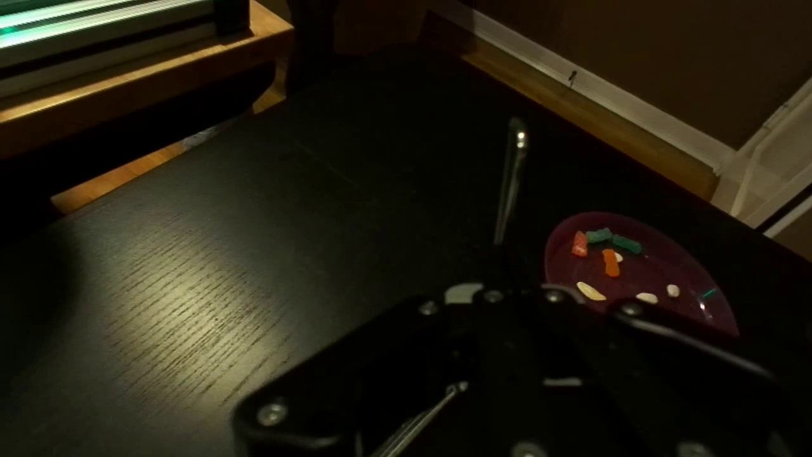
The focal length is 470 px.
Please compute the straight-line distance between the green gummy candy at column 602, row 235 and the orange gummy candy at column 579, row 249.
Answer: 3.8 centimeters
